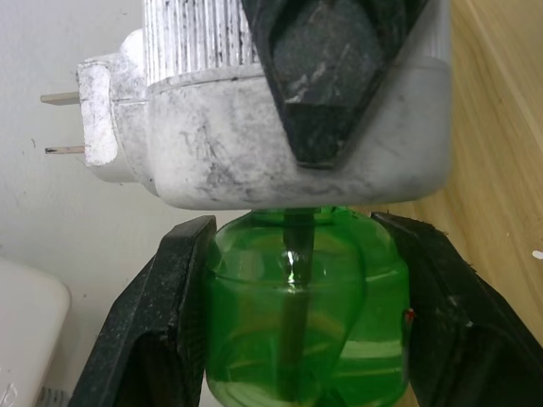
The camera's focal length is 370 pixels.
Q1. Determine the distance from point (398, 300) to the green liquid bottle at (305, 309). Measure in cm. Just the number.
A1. 1.8

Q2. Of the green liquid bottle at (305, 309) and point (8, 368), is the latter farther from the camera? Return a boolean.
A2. True

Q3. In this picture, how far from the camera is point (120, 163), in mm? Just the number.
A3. 75

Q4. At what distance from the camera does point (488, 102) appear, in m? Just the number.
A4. 0.262

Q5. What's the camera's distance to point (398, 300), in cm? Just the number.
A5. 7.0

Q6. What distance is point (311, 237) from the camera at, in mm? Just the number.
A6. 68

